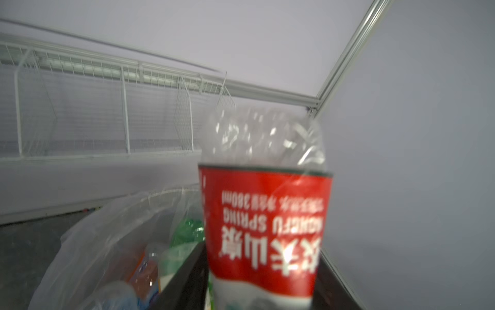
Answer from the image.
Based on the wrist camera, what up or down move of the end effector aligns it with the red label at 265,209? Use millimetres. 52 mm up.
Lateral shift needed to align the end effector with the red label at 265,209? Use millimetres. 5 mm to the right.
